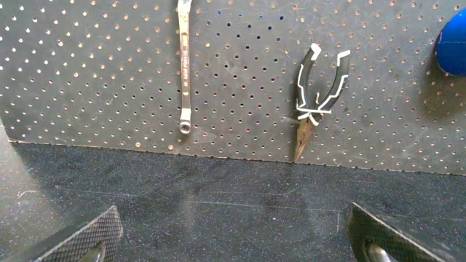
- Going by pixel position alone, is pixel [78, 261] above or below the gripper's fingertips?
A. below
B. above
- A.
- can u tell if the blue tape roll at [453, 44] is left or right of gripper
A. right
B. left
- A.
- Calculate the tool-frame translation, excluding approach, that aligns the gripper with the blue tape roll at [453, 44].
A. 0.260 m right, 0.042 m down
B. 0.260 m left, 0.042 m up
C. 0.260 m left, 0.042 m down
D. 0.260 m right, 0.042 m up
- D.
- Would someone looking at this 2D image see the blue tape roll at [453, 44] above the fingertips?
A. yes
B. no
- A.
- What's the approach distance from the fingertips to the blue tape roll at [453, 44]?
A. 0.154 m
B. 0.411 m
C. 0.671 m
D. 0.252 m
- D.
